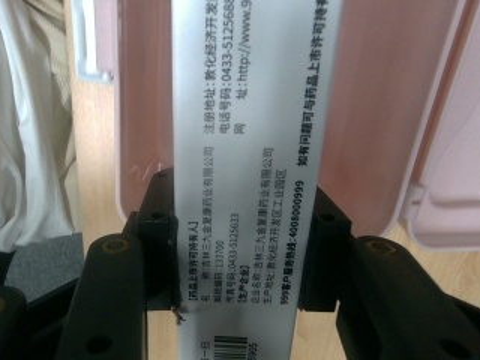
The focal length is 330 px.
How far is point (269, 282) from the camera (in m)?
0.079
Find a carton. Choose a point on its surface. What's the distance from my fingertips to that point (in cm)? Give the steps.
Where the fingertips would meet: at (221, 204), depth ≈ 11.2 cm
Carton: at (254, 135), depth ≈ 6.6 cm
Ahead = object depth − fingertip depth = 6.6 − 11.2 = -4.6 cm
Right of the fingertips ≈ 0.3 cm
Down from the fingertips ≈ -1.7 cm
Total distance = √(ahead² + right² + down²) = √((-4.6)² + 0.3² + (-1.7)²) = 4.9 cm
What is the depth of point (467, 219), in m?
0.212
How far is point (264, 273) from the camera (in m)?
0.078
